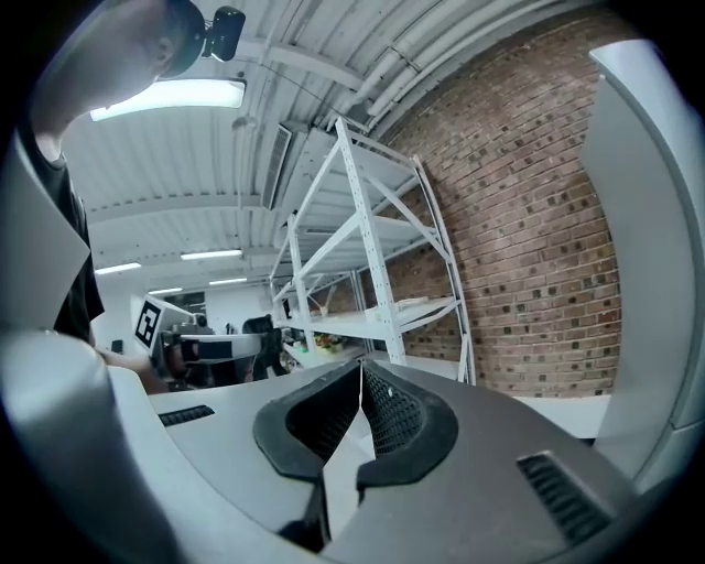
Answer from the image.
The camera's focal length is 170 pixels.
What is the depth value of pixel (251,275) in cm? Number only.
511

What's the distance to pixel (317,166) from the camera position in cm? Number only.
154

From the camera's point of view, which is nearer: pixel (288,286) or pixel (377,198)?
pixel (377,198)

